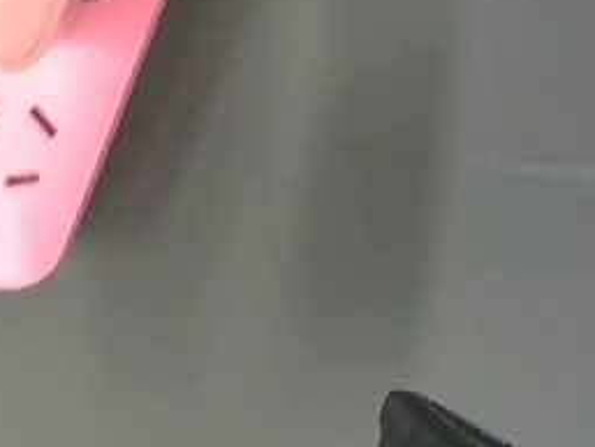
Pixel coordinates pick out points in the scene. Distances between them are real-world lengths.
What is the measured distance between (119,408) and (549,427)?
10.7 centimetres

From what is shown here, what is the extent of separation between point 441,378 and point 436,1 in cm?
8.8

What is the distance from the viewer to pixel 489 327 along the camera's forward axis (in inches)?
8.85

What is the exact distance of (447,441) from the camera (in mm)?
124

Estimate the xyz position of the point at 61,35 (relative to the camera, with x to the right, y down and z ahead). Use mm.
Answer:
(-49, -39, 187)

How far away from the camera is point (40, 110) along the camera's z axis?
0.19m

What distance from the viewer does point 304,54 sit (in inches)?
8.51

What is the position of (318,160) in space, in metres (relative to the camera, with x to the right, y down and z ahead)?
(0.004, -0.015, 0.220)

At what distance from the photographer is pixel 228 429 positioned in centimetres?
23.5

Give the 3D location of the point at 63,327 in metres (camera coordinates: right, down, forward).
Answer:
(-0.062, 0.027, 0.233)

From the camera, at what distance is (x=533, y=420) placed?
0.749ft

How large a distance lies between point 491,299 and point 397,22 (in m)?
0.07

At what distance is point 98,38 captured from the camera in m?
0.19

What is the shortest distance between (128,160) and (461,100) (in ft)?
0.26

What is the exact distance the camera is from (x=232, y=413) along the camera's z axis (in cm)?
23.4

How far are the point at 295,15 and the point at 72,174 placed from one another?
0.06m

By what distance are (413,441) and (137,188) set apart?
0.11m

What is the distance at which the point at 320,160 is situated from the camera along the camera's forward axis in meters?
0.22
